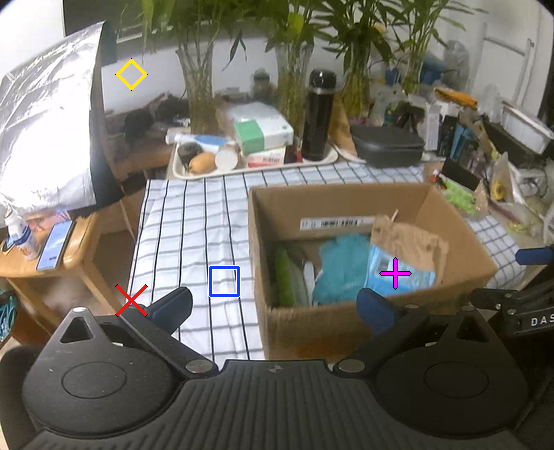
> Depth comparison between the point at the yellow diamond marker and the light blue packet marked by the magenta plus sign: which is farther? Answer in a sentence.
Between the point at the yellow diamond marker and the light blue packet marked by the magenta plus sign, the more distant from the lens is the point at the yellow diamond marker.
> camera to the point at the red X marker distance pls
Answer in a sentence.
The camera is separated from the point at the red X marker by 356 mm.
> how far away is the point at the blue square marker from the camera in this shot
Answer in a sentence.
The point at the blue square marker appears at a camera distance of 392 mm.
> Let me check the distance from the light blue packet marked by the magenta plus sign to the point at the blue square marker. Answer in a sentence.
Measured in 3D, the distance from the light blue packet marked by the magenta plus sign to the point at the blue square marker is 250 mm.
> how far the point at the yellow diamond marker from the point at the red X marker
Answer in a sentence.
distance from the point at the yellow diamond marker to the point at the red X marker is roughly 1100 mm
